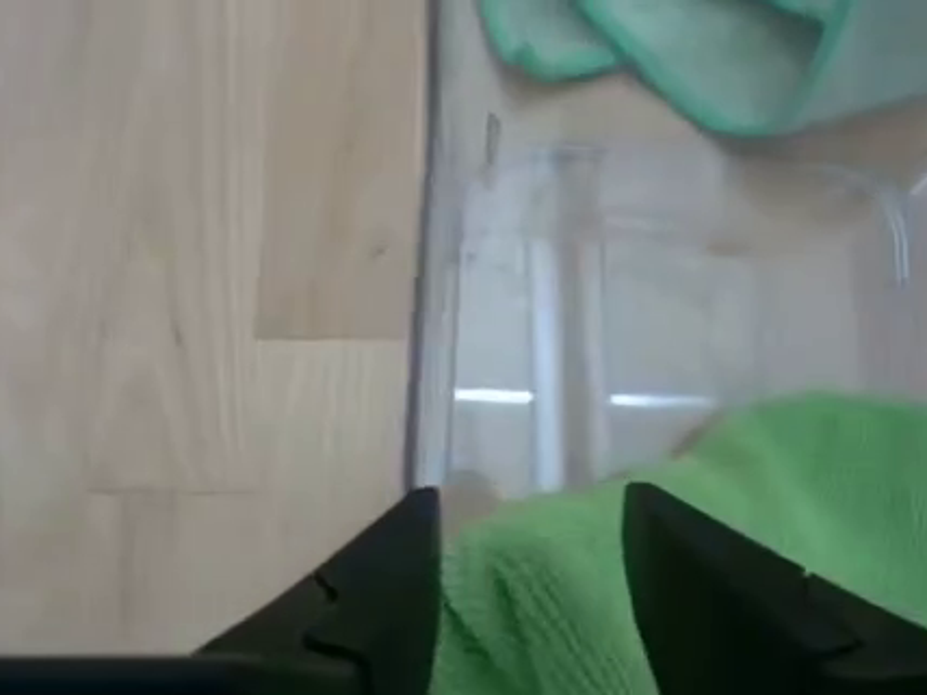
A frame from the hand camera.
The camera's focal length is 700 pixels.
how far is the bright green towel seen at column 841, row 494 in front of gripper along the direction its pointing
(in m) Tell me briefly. 0.07 m in the pointing direction.
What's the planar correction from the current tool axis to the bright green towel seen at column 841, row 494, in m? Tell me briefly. The gripper should go 0.09 m right and 0.04 m down.
